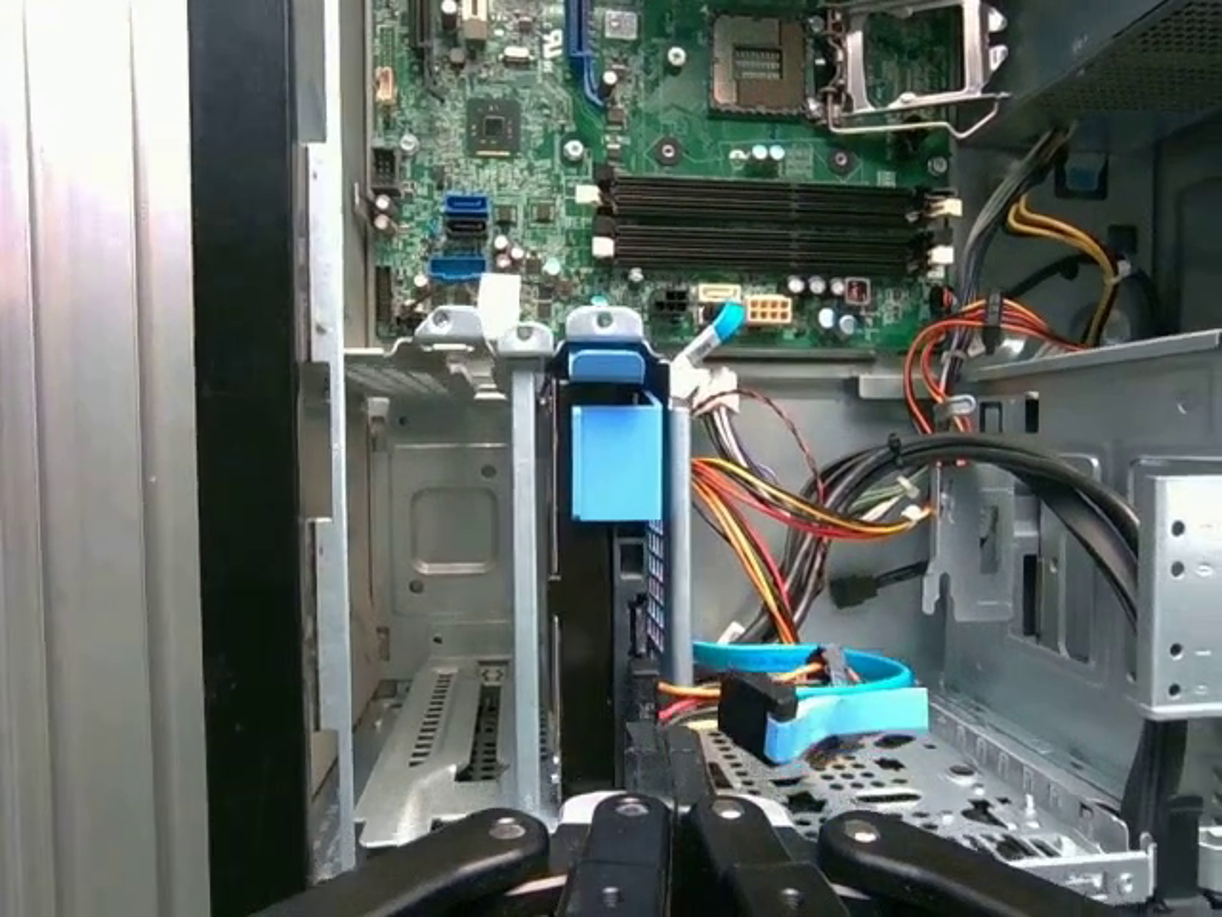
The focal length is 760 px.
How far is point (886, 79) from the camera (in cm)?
31.8
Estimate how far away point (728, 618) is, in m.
0.332
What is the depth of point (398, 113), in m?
0.296
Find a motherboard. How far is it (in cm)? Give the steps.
Location: (579, 151)
Edges: (371, 173), (946, 180)
Size in the image = √((946 - 371)² + (180 - 173)²) = 575 px
True size ≈ 23.9 cm
Distance = focal length · true size / size in the image = 760 · 23.9 / 575 = 31.6 cm
